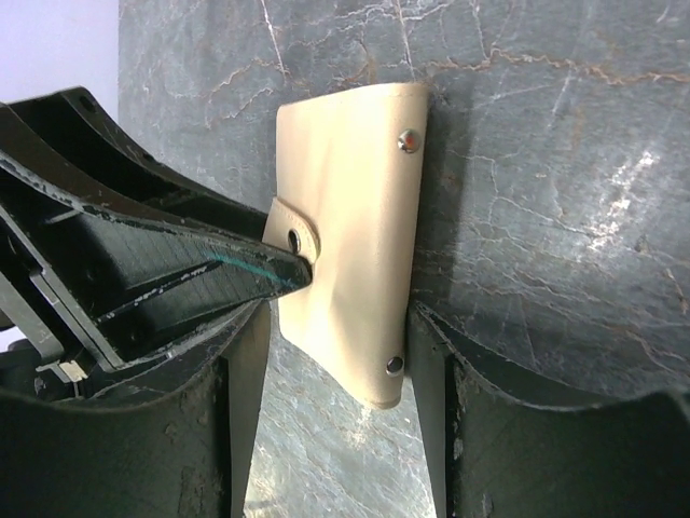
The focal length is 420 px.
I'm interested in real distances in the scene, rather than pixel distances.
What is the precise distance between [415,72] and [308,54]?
0.225 feet

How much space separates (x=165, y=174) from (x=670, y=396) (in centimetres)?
18.7

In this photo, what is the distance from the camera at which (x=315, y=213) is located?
159mm

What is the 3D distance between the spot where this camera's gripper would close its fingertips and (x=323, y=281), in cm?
1.5

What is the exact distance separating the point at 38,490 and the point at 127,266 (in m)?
0.130

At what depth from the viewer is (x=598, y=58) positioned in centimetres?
9.9

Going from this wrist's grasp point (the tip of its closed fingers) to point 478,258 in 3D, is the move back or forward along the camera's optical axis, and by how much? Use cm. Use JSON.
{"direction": "back", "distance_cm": 1.9}

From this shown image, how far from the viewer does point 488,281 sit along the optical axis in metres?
0.128

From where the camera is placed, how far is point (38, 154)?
0.444ft

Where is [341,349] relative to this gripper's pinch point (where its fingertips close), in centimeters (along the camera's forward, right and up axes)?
(0.6, 0.1, -1.5)

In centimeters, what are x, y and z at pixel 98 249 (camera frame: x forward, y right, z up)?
(15.3, -8.9, 0.4)

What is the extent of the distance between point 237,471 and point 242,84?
21.4 cm

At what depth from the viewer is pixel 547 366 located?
116 mm

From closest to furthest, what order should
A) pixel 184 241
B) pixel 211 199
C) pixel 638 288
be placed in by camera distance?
pixel 638 288 < pixel 184 241 < pixel 211 199

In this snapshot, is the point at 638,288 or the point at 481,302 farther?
the point at 481,302

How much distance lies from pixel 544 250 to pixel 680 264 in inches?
1.17

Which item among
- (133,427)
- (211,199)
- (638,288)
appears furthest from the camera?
(211,199)

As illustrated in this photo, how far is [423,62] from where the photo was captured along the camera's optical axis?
14.0 cm

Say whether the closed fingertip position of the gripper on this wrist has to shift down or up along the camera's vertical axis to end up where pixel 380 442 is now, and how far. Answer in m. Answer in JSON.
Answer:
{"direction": "down", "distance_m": 0.058}

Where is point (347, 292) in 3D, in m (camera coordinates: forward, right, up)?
(0.148, 0.002, -0.011)

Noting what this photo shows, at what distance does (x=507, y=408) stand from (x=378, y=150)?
86 mm

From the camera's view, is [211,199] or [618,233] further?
[211,199]

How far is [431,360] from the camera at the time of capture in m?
0.107

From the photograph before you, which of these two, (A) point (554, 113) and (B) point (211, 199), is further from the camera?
(B) point (211, 199)

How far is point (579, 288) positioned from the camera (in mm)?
107

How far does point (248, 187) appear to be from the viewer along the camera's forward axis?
25.0 cm

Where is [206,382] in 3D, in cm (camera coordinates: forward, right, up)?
(8.1, -2.6, -2.3)
